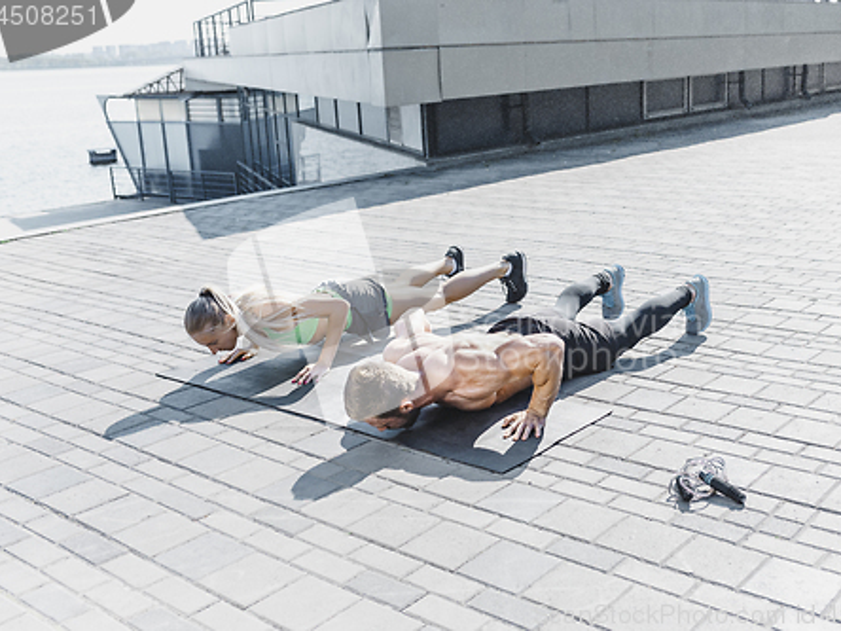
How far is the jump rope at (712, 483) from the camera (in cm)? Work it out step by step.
Edges: (670, 489), (745, 493)
Real size ≈ 36.7 cm
Apparent size = sqrt((745 - 670)^2 + (493 - 489)^2) = 75 px
Focal length ≈ 880 px
Distance = focal length * real size / apparent size = 880 * 36.7 / 75 = 430.6 cm
